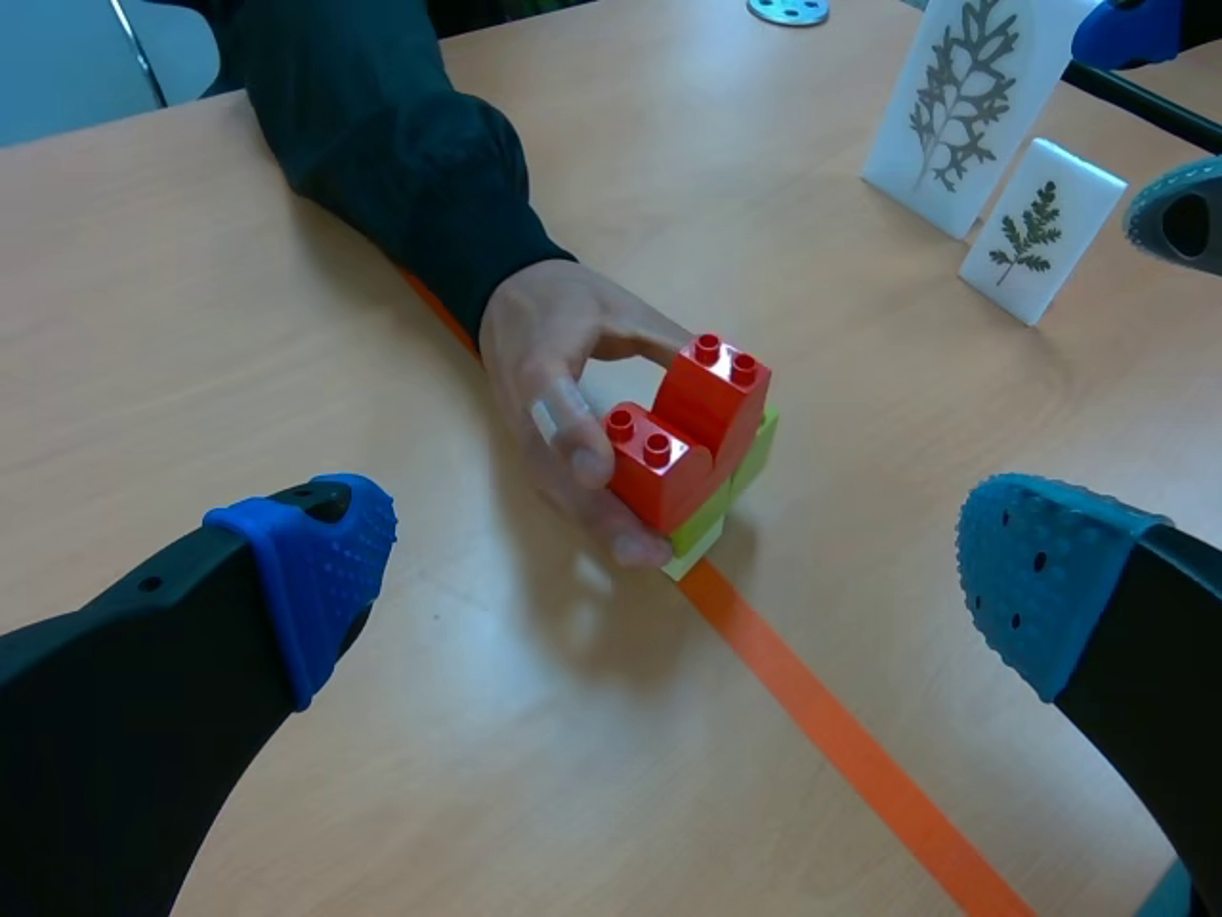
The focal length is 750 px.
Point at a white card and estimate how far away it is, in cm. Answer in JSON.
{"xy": [1058, 199], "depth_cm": 38.2}
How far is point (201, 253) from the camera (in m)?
0.416
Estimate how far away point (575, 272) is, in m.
0.317
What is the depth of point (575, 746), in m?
0.280
